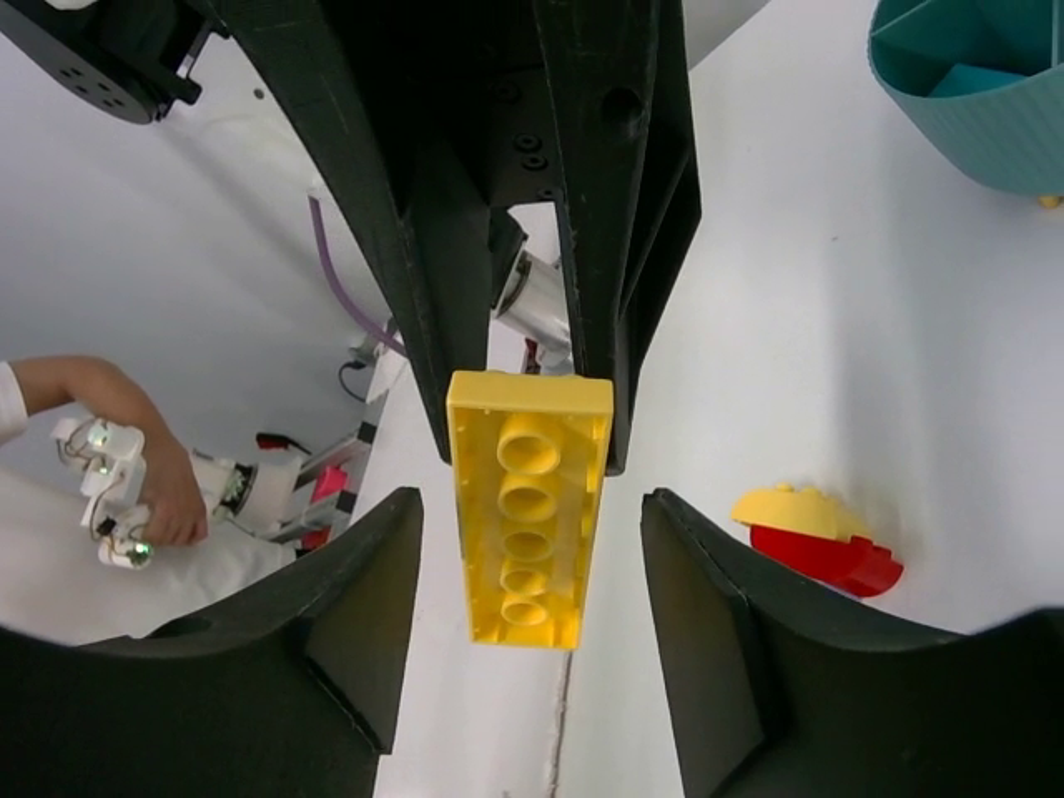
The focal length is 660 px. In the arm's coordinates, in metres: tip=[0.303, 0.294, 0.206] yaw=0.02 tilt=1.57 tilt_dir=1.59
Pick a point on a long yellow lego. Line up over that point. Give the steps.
Long yellow lego: at (529, 436)
Where the gripper would land: (970, 685)
Offset right in the image: about 0.024 m, ignoring height (the point only appears left of the landing spot because of the viewpoint)
Offset up in the image: about -0.005 m, ignoring height (the point only appears above the landing spot because of the viewpoint)
Image right, in the arm's axes = (cos(yaw), sin(yaw)) = (cos(0.02), sin(0.02)) = (1.000, 0.020)
Image up, in the arm's axes = (-sin(yaw), cos(yaw)) = (-0.020, 1.000)
Move = offset right * image right + offset up * image up = 0.024 * (1.000, 0.020) + (-0.005) * (-0.020, 1.000) = (0.024, -0.005) m
New position = tip + move = (0.303, 0.294) + (0.024, -0.005) = (0.327, 0.289) m
Length of the move = sqrt(0.024^2 + (-0.005)^2) = 0.025 m
Lined up before the move (within 0.02 m)? 0.025 >= 0.02, so no
